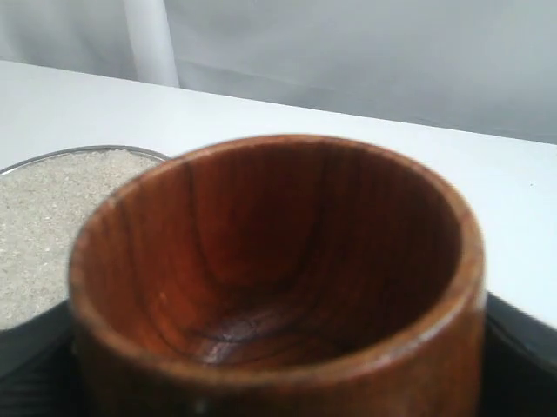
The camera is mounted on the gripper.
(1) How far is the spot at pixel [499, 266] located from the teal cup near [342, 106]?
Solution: not in view
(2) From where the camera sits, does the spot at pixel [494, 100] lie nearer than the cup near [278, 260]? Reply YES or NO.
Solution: NO
